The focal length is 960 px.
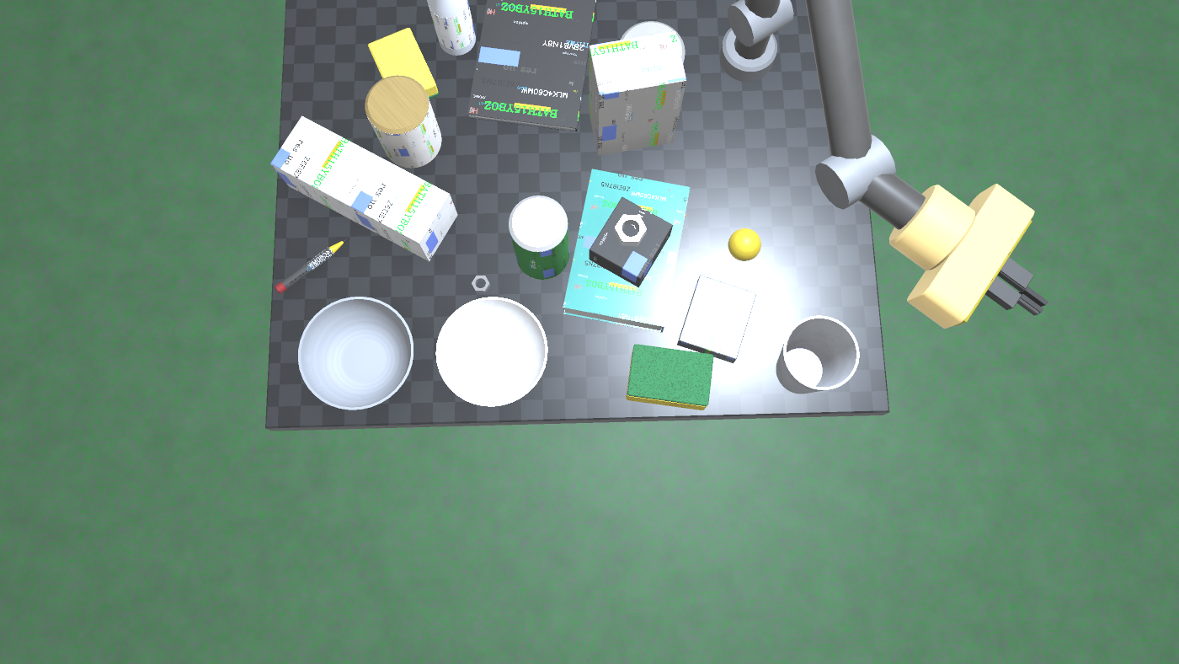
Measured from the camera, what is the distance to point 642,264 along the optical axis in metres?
1.103

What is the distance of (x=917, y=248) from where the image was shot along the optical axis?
0.935m

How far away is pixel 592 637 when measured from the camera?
175.0cm

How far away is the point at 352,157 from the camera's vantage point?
1130 millimetres

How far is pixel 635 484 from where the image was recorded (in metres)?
1.811

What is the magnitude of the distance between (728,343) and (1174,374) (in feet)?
3.999

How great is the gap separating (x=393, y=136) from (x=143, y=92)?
3.778 feet

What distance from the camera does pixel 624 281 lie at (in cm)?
114.0

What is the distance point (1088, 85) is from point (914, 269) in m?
0.559

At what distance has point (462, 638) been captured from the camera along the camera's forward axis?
174.9cm

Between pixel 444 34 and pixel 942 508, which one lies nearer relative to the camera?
pixel 444 34

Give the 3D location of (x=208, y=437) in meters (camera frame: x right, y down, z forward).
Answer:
(-0.728, 0.202, 1.827)

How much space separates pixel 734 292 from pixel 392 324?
41.1cm

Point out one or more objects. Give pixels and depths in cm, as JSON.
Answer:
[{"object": "can", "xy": [540, 237], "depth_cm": 105.9}]

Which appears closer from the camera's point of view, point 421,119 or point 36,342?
point 421,119

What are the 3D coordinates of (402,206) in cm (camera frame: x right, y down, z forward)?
(-21.8, -14.7, 111.7)

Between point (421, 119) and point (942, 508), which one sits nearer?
point (421, 119)

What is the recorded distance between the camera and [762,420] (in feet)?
6.032
